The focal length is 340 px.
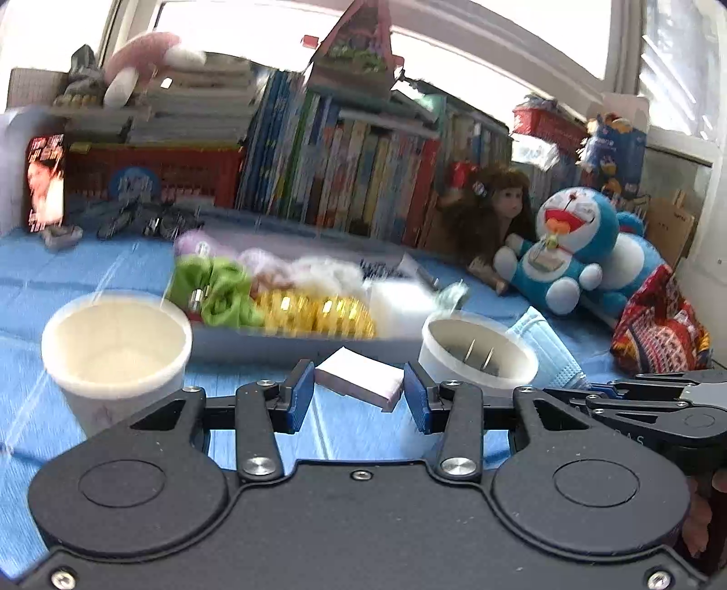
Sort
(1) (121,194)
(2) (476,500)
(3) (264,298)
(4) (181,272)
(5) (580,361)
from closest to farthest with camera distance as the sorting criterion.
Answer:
(2) (476,500), (4) (181,272), (3) (264,298), (5) (580,361), (1) (121,194)

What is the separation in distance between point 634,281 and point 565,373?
423mm

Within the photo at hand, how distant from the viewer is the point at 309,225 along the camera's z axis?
639mm

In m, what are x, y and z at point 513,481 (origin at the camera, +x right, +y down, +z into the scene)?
(0.029, 0.037, 0.052)

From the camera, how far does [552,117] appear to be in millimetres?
669

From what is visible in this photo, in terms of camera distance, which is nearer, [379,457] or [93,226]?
[379,457]

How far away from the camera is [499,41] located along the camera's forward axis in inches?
26.10

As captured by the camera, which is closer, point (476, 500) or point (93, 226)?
point (476, 500)

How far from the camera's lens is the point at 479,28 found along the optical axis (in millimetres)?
633

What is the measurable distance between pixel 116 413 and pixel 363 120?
60.4 centimetres

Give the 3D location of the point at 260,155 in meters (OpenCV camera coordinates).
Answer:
(-0.173, -0.223, 0.532)

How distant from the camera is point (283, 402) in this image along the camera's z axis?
0.332 feet

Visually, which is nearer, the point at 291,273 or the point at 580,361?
the point at 291,273

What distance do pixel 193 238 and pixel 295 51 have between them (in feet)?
1.861

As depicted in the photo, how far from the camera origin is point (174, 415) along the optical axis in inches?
3.26

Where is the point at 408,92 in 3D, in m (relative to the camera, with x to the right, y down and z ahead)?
(0.096, -0.400, 0.617)

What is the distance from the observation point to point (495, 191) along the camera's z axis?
58.3cm

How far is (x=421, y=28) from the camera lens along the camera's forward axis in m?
0.637

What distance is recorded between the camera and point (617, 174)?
2.311ft

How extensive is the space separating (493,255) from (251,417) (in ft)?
1.929

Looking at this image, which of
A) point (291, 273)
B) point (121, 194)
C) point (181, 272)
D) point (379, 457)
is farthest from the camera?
point (121, 194)

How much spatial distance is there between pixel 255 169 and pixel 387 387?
50.6cm

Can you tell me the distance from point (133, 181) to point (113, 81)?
184 millimetres
